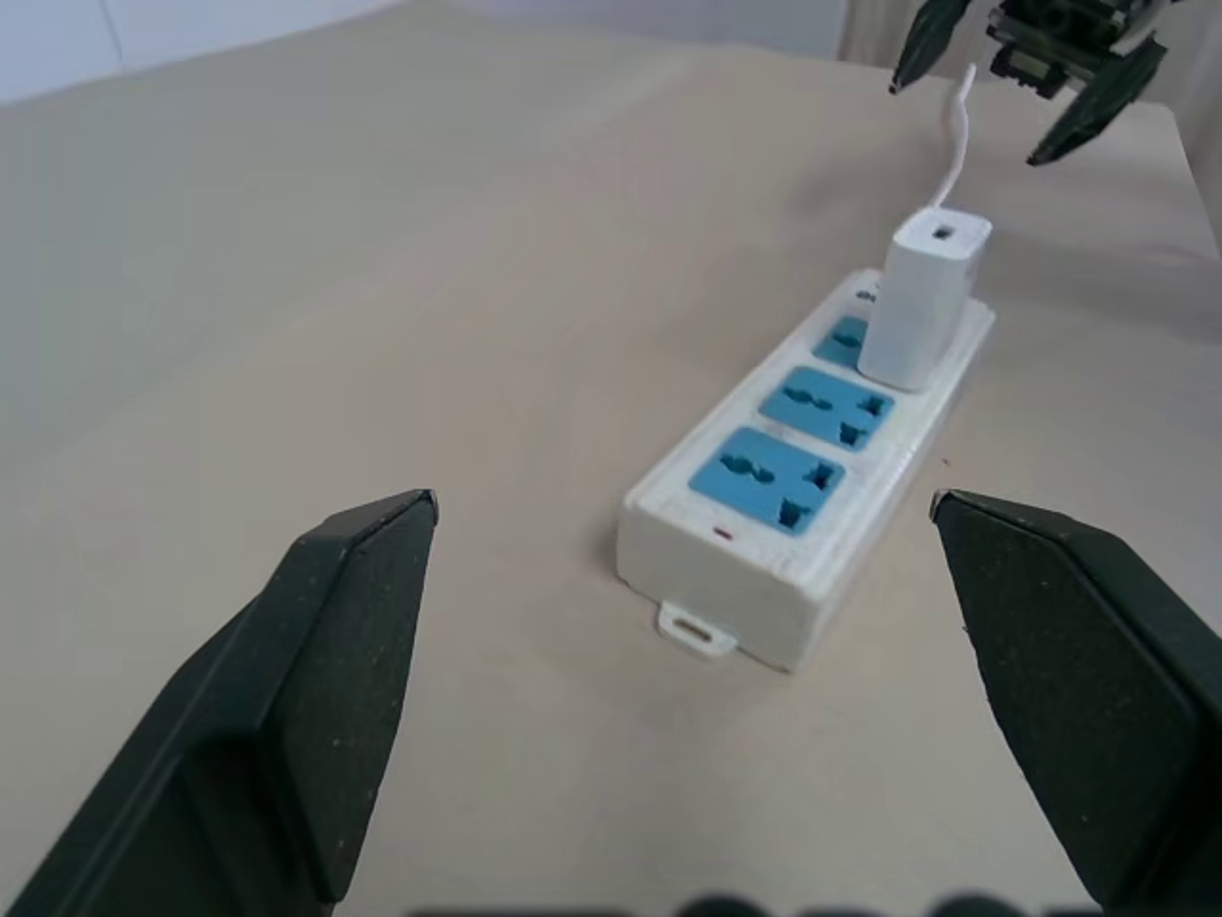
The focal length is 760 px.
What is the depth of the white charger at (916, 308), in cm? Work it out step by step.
True span ~ 5.4 cm
Edges: (892, 384), (949, 211)
Span in the image = sqrt((949 - 892)**2 + (384 - 211)**2) = 182 px
Distance from the camera = focal length * true span / span in the image = 760 * 5.4 / 182 = 22.5 cm
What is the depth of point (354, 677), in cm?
7.3
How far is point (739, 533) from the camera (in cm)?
18.7
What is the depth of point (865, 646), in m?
0.192
